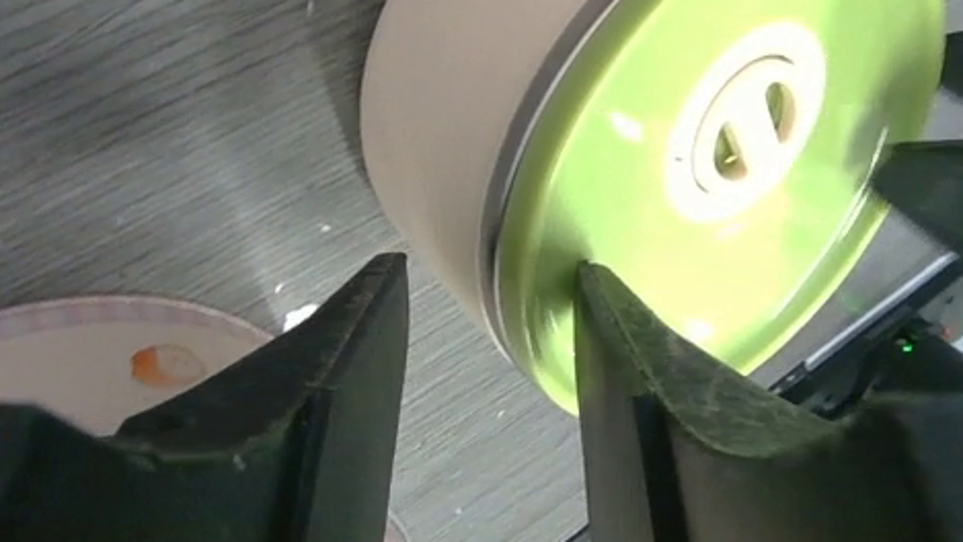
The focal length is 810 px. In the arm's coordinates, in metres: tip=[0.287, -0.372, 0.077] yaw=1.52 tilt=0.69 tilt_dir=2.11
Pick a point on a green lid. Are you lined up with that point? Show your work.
Green lid: pixel (713, 128)
Where the gripper would land if lowered straight down: (485, 274)
Gap right in the image ~ 0.043 m
Gap up in the image ~ 0.024 m
Image right, in the arm's axes = (cos(yaw), sin(yaw)) = (cos(1.52), sin(1.52)) = (0.051, 0.999)
Image up, in the arm's axes = (-sin(yaw), cos(yaw)) = (-0.999, 0.051)
Move = gap right * image right + gap up * image up = 0.043 * (0.051, 0.999) + 0.024 * (-0.999, 0.051) = (-0.022, 0.044) m
Goal = tip + move = (0.287, -0.372) + (-0.022, 0.044) = (0.265, -0.328) m
Length of the move = sqrt((-0.022)**2 + 0.044**2) = 0.049 m
Lined up (within 0.02 m)? 0.049 >= 0.02, so no
